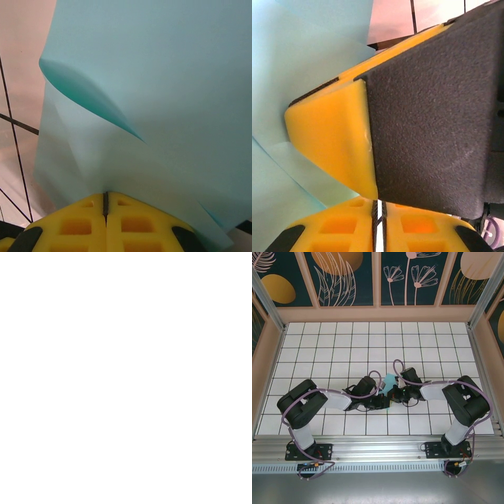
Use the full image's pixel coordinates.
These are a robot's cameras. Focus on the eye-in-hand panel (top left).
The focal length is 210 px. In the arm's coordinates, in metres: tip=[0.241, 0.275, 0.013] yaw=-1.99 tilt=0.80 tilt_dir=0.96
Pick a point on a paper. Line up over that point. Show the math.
Paper: at (170, 78)
Where the gripper would land: (111, 201)
Offset right in the image ≈ 0.025 m
Offset up in the image ≈ 0.056 m
Image right, in the arm's axes = (cos(yaw), sin(yaw)) = (cos(-1.99), sin(-1.99)) = (-0.407, -0.913)
Image up, in the arm's axes = (-sin(yaw), cos(yaw)) = (0.913, -0.407)
Move = offset right * image right + offset up * image up = 0.025 * (-0.407, -0.913) + 0.056 * (0.913, -0.407) = (0.041, -0.046) m
New position = tip + move = (0.241, 0.275) + (0.041, -0.046) = (0.282, 0.229) m
Distance to move = sqrt(0.041^2 + (-0.046)^2) = 0.062 m
Lined up already (within 0.02 m)? 0.062 >= 0.02, so no
